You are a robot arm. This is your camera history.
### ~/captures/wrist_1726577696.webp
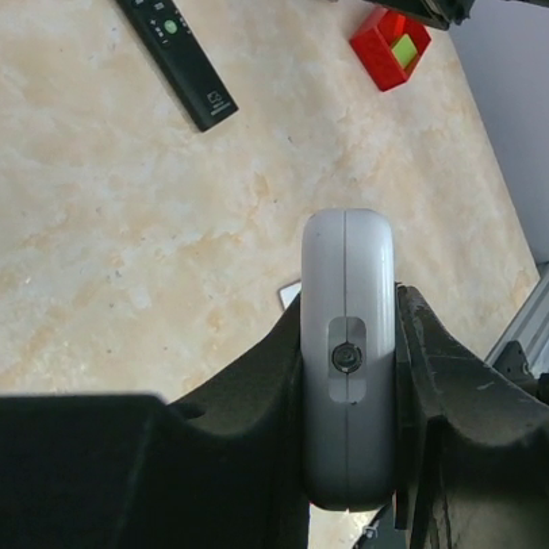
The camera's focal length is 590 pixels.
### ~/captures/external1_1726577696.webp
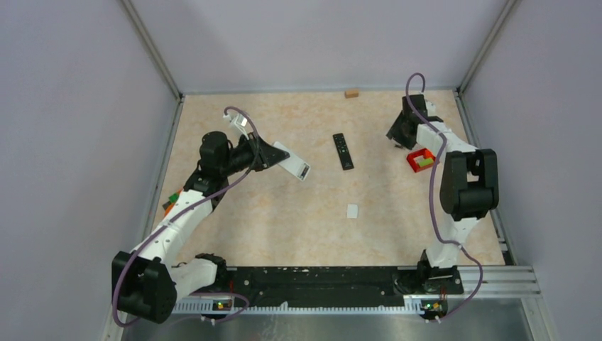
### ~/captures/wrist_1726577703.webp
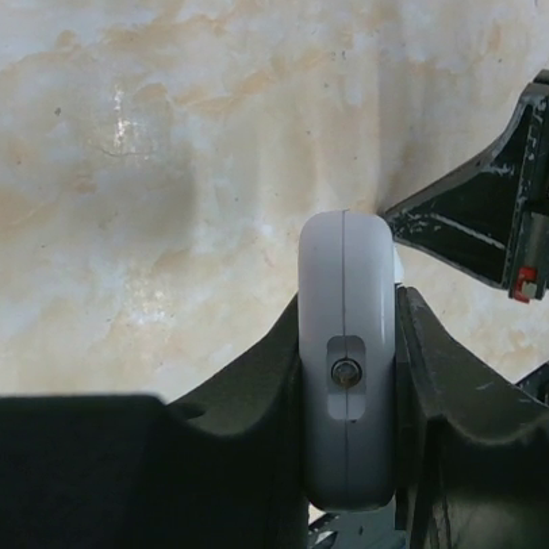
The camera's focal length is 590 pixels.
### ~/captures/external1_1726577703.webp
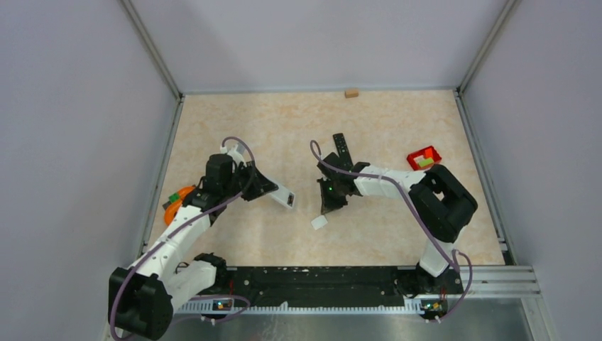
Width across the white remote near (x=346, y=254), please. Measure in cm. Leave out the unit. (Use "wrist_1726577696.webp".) 1.5
